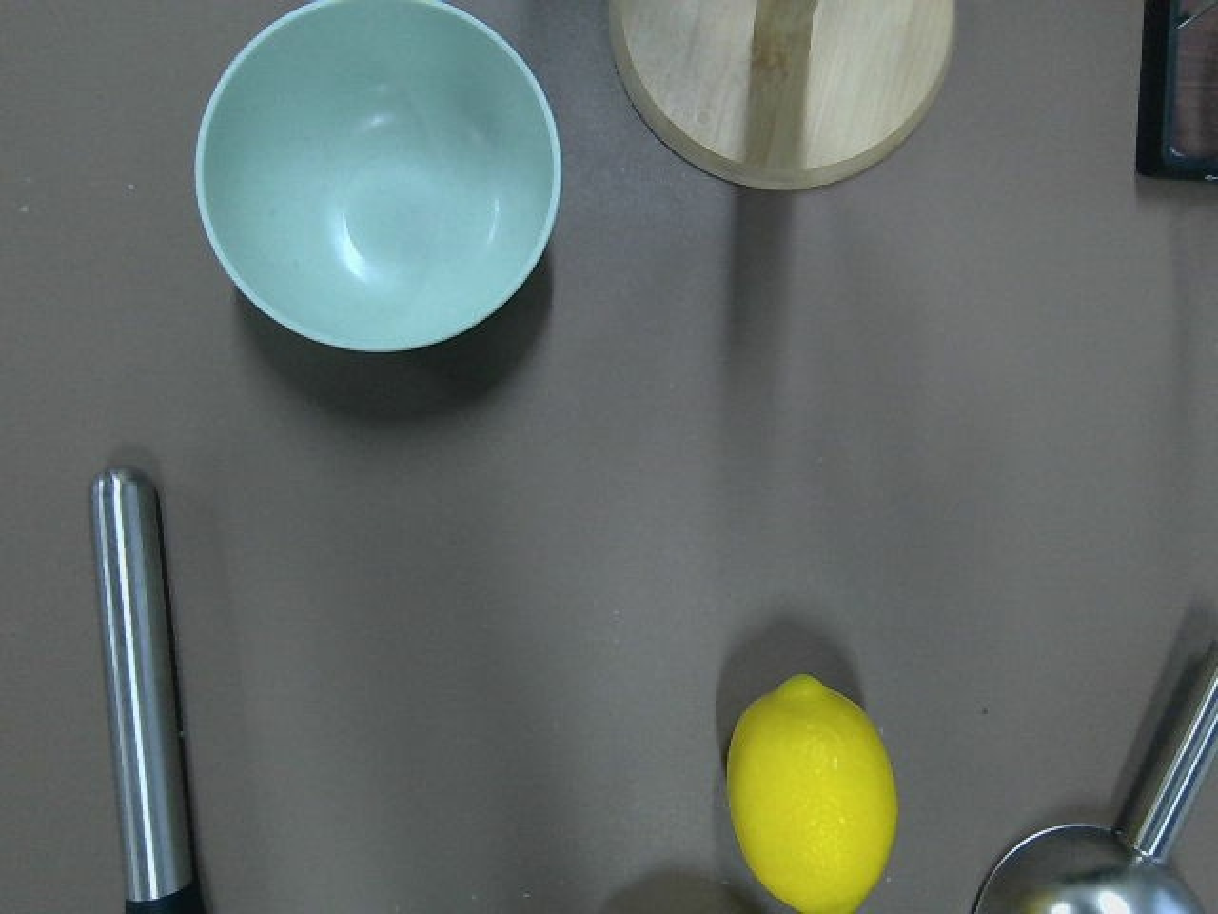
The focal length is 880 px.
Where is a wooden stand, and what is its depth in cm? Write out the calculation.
Position in the image: (775, 94)
Opposite edges: (628, 94), (935, 94)
Size in the image = 935 - 628 = 307 px
Physical size ≈ 13.1 cm
Distance = focal length · physical size / size in the image = 880 · 13.1 / 307 = 37.6 cm
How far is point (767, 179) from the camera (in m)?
0.380
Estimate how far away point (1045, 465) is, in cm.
38.5
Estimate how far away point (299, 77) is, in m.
0.341
